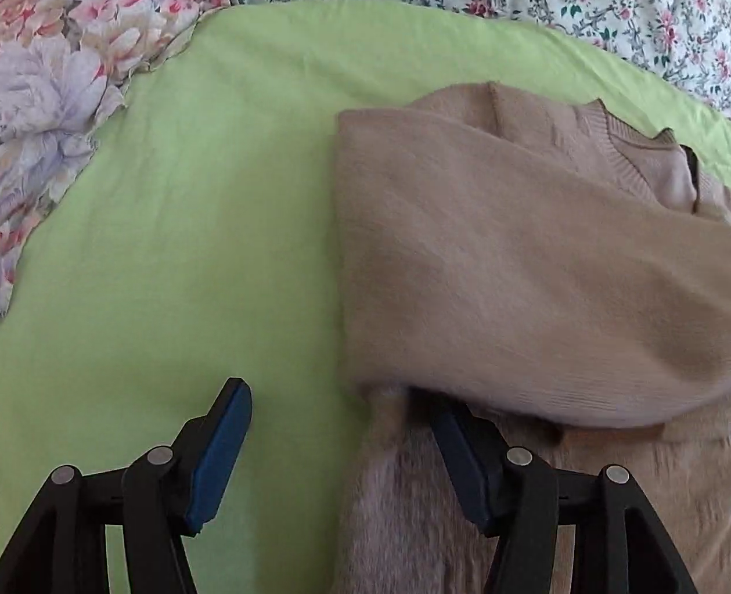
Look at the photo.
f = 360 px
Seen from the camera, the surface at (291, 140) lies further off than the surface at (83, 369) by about 7 centimeters.
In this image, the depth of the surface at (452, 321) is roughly 10 centimeters.
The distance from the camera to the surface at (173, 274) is 17 centimeters.
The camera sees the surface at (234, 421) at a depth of 10 centimeters.
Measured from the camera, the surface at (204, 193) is 19 centimeters away.
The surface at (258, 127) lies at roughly 21 centimeters from the camera.
